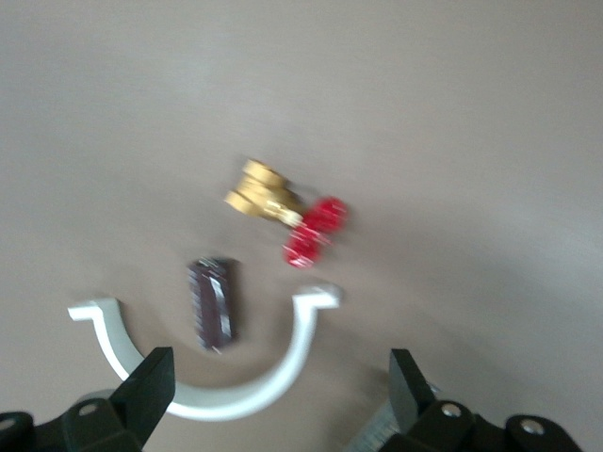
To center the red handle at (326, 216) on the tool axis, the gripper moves 2 cm right and 7 cm up.
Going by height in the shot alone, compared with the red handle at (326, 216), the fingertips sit lower.
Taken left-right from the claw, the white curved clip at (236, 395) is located 4 cm left.
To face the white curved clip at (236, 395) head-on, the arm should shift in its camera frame down.
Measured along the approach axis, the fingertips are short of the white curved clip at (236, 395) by 11 cm.
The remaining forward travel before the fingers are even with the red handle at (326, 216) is 6 cm.
